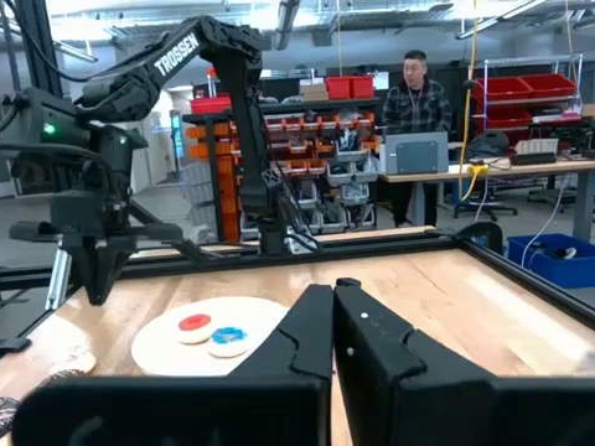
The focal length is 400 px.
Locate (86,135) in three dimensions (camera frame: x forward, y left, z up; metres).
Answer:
(0.436, 0.233, 0.096)

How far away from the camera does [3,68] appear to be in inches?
182.16

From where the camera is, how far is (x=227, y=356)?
17.38 inches

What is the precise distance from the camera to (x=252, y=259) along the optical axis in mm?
771

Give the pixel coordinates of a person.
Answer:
(414, 87)

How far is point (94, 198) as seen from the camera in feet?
1.319

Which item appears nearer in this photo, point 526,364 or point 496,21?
point 526,364

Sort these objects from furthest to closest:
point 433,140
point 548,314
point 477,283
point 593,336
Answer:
point 433,140
point 477,283
point 548,314
point 593,336

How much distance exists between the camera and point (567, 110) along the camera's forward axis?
3.425 m

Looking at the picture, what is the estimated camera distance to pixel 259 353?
6.5 centimetres

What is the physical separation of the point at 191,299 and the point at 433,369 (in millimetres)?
624

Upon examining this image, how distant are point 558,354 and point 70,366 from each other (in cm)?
56.0

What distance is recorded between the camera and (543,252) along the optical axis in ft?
8.021

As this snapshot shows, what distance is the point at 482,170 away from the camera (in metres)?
2.266

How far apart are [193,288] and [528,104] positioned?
377.2cm

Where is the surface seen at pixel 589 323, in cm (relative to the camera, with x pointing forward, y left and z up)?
(49.0, -35.7, -12.4)

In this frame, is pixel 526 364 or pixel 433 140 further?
pixel 433 140

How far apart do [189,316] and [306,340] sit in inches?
19.47
